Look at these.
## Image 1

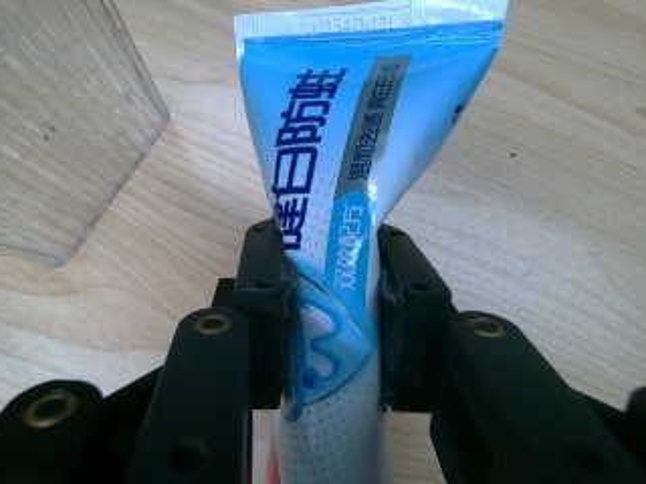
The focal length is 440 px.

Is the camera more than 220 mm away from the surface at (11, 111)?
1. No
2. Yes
1
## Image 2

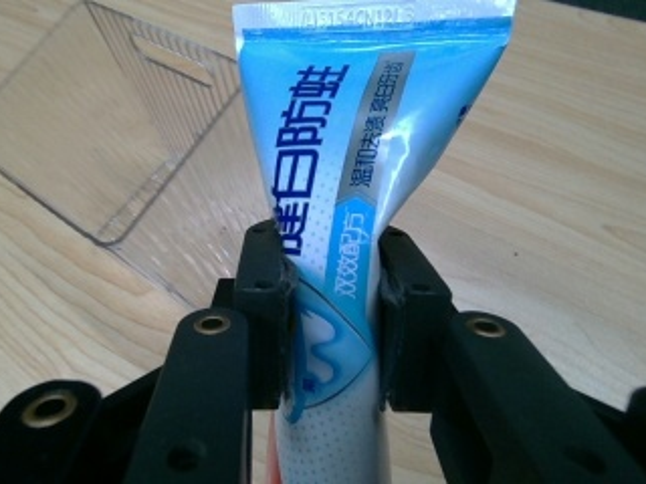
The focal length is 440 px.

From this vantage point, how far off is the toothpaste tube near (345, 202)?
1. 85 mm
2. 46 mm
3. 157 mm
1
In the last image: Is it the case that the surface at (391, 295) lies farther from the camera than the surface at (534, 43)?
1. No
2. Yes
1
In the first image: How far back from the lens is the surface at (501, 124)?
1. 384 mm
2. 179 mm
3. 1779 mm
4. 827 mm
2
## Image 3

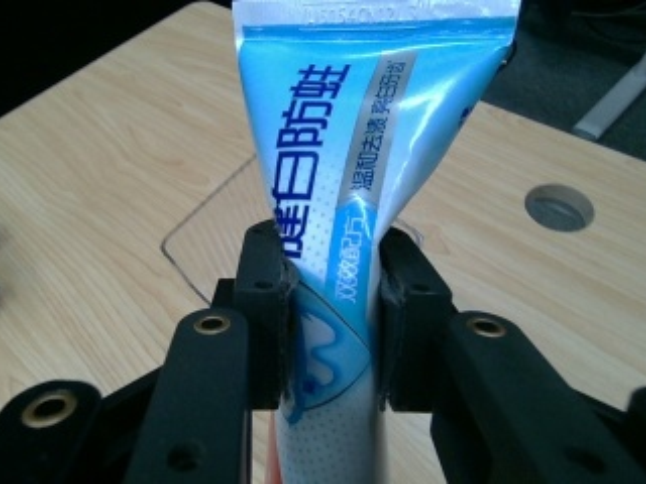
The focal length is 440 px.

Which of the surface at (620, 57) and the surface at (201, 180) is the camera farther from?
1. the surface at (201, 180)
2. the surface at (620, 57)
2
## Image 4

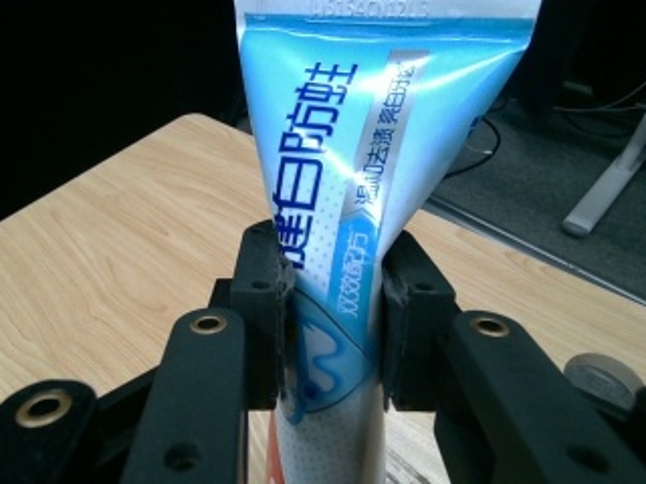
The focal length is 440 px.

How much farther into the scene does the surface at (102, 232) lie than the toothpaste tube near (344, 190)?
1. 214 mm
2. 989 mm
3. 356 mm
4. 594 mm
3
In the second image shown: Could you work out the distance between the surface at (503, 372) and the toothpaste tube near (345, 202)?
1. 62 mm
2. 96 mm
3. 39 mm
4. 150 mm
3
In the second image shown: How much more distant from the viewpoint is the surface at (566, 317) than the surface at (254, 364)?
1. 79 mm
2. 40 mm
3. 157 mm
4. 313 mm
3
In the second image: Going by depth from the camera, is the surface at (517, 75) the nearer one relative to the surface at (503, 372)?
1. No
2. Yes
1
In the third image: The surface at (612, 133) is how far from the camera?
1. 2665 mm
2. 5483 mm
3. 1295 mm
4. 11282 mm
3
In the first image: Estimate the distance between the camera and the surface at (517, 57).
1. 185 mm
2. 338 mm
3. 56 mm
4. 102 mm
1
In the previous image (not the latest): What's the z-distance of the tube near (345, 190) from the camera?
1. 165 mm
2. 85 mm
2
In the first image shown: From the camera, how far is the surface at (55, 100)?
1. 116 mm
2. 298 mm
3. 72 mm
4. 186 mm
1
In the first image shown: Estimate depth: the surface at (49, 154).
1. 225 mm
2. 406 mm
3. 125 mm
3
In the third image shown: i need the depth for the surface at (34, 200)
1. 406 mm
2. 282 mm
1
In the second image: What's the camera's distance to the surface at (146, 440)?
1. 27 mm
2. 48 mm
2
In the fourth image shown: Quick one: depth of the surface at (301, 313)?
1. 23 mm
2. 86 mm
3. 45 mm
2
